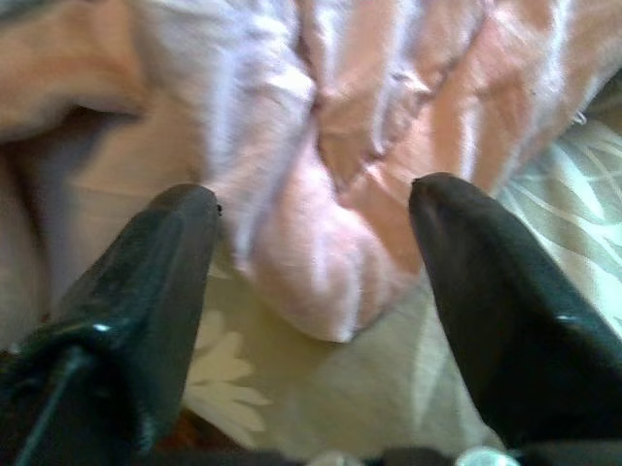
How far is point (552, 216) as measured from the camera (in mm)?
151

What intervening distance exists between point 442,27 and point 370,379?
124 mm

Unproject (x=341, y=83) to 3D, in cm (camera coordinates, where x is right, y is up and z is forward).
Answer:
(1.0, 4.5, 11.8)

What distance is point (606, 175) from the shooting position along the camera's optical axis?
0.510 feet

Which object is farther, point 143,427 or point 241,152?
point 241,152

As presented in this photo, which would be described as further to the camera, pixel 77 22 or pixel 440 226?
pixel 77 22

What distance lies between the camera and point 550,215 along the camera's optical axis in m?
0.15

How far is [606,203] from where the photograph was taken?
153 millimetres

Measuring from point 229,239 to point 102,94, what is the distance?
0.06 m

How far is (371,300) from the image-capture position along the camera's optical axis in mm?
133

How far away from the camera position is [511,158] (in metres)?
0.13

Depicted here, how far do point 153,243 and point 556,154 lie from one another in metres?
0.16

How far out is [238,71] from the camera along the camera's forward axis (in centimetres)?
9.9

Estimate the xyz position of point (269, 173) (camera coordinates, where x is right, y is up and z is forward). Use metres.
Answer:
(-0.011, 0.017, 0.112)

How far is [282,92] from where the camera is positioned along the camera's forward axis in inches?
4.25

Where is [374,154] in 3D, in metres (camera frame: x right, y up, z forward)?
(0.022, 0.024, 0.125)

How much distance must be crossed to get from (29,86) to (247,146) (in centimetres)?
6.5

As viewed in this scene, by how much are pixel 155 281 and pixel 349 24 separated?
95 mm

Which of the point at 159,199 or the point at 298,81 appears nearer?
the point at 159,199

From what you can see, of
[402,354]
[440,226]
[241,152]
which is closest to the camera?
[440,226]

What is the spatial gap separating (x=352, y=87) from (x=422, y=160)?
1.28 inches

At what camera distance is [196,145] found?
10.3cm

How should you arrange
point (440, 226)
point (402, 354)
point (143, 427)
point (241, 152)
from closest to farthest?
point (143, 427) → point (440, 226) → point (241, 152) → point (402, 354)
